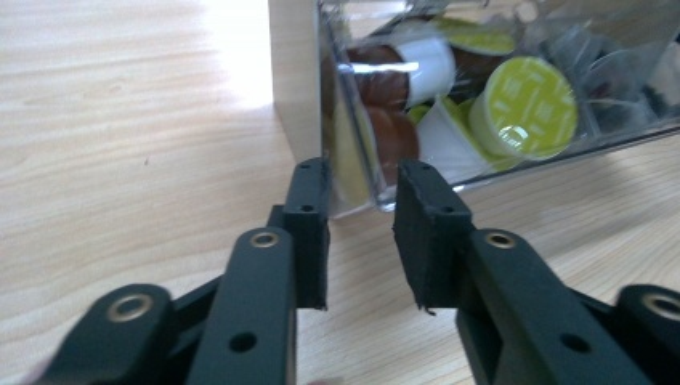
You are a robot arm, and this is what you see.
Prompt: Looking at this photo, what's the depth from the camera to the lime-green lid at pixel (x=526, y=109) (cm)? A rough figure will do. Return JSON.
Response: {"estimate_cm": 17}

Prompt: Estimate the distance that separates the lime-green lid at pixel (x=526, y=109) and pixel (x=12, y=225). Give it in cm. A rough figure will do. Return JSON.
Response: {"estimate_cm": 30}

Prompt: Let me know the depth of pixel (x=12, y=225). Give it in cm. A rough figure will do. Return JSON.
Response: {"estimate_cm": 21}

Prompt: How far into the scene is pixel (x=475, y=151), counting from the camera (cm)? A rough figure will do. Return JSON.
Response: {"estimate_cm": 17}

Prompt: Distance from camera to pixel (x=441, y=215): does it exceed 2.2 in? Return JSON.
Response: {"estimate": true}

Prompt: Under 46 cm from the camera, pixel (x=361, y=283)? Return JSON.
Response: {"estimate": true}

